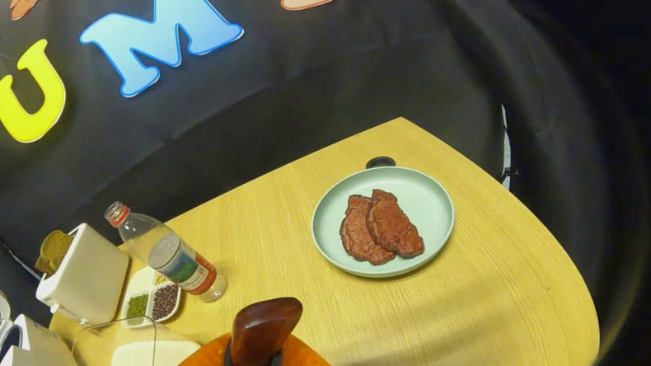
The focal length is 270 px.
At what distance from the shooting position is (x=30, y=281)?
430 millimetres

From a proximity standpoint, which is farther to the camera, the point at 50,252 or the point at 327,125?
the point at 327,125

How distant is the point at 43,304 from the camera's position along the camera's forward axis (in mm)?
454

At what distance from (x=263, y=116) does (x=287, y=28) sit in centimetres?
27.1

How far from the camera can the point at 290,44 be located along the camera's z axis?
566 millimetres

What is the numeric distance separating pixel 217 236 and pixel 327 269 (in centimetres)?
25.2

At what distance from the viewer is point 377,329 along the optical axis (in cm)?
24.6

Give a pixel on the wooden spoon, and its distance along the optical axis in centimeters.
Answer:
(259,335), 8.2 centimeters

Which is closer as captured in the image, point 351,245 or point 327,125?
point 351,245

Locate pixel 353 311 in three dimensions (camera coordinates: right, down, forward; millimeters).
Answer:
(41, 161, 273)

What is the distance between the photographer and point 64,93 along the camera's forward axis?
0.413 m

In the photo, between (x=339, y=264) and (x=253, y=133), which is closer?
(x=339, y=264)

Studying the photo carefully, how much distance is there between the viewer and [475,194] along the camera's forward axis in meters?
0.347

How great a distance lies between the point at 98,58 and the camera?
1.374 feet

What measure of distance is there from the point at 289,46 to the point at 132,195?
2.045 ft

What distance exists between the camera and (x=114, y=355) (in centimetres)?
26.3

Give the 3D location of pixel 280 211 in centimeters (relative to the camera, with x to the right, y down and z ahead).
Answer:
(-7.9, 5.7, 46.8)

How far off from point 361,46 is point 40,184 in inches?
40.58
